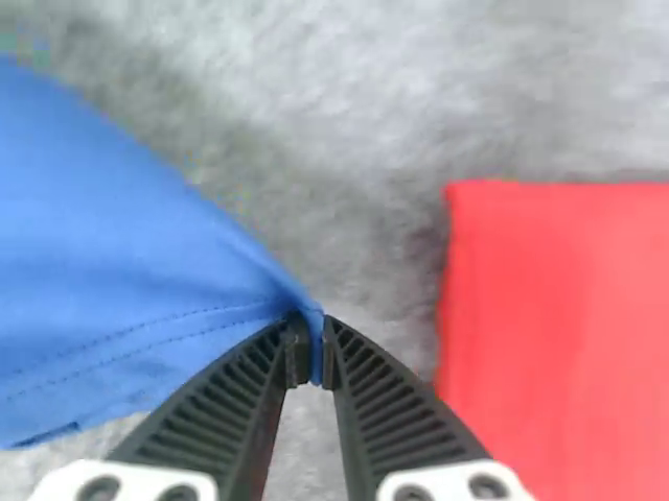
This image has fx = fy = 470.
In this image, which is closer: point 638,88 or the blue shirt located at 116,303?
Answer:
Should be the blue shirt located at 116,303.
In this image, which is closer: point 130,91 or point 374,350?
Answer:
Should be point 374,350.
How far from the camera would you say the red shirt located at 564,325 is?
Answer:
Depth: 15.9 centimeters.
